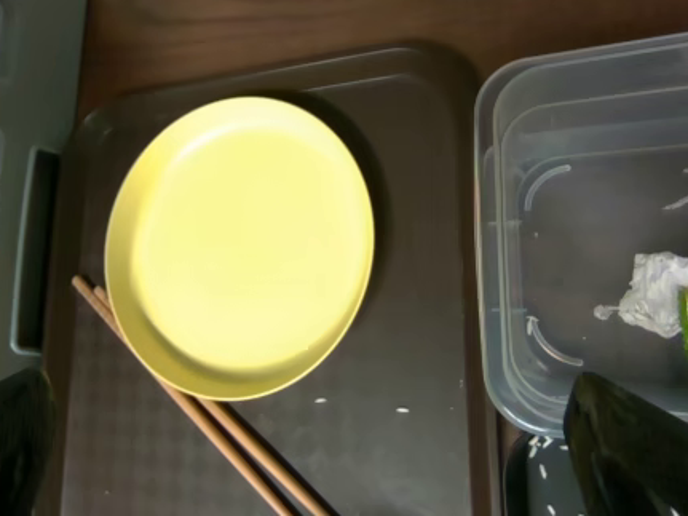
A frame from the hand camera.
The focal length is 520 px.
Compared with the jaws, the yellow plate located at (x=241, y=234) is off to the left.
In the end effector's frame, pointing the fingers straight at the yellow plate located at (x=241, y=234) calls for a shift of 4.1 cm left and 7.2 cm down.
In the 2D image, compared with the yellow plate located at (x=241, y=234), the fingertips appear lower.
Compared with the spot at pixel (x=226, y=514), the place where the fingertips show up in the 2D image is higher.
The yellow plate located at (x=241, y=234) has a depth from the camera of 33.5 cm.
